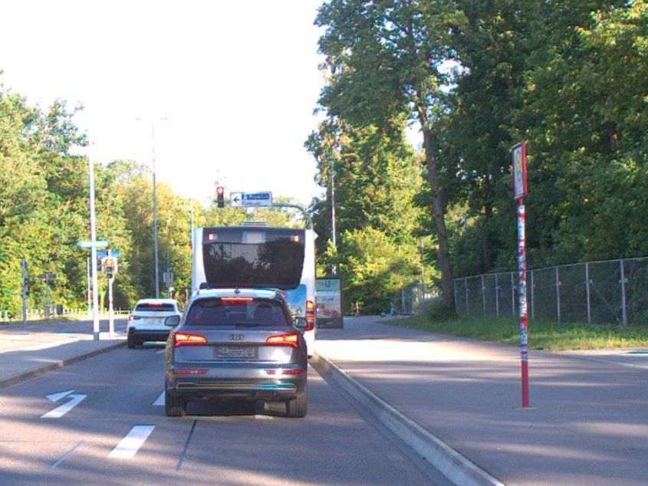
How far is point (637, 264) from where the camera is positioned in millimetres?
37380

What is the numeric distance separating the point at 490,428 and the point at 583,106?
1275 inches

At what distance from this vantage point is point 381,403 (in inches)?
673

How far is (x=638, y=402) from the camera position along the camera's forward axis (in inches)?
589

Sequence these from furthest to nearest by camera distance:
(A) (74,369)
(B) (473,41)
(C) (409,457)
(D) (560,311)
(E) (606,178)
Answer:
1. (B) (473,41)
2. (D) (560,311)
3. (E) (606,178)
4. (A) (74,369)
5. (C) (409,457)

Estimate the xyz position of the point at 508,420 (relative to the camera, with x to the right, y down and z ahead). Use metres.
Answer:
(2.02, 1.86, 13.65)

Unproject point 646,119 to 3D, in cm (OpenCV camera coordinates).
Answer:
(914, -335, 3597)

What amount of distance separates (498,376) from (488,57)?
35.4 meters

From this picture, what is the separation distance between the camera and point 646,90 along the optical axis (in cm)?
3839

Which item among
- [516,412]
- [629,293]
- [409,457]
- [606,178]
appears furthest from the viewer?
[629,293]

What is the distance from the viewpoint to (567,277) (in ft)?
140

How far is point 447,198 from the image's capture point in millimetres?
66599

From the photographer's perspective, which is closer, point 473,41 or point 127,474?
point 127,474

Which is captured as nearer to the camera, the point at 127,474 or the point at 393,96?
the point at 127,474

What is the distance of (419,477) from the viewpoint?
35.5 feet

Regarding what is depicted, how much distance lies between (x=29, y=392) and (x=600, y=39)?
20.2 meters

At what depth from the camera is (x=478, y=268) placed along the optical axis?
6666cm

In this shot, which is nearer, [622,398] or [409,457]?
[409,457]

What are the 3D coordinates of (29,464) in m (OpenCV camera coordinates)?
(-2.75, 1.97, 11.38)

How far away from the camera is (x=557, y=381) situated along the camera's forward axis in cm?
1896

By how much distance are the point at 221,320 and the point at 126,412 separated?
2235mm

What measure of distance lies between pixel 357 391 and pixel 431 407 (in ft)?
15.0

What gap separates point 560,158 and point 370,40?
37.1 feet
